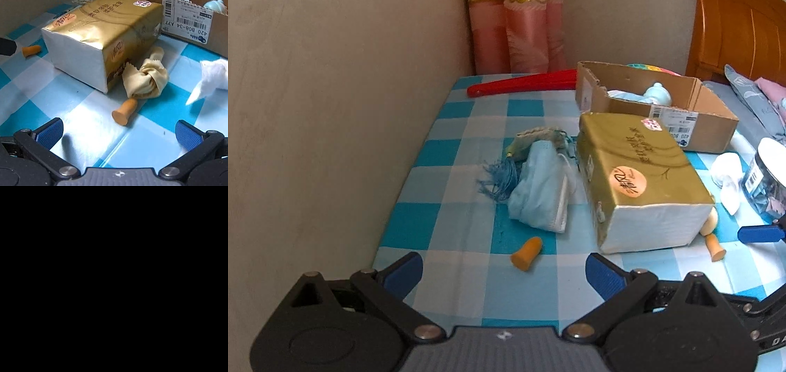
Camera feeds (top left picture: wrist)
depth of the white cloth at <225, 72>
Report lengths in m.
0.159
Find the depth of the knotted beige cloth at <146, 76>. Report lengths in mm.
165
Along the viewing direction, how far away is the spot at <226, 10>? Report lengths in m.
0.243
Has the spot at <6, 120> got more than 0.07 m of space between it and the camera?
yep
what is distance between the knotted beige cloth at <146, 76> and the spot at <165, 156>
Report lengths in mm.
76
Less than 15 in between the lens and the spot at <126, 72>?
yep
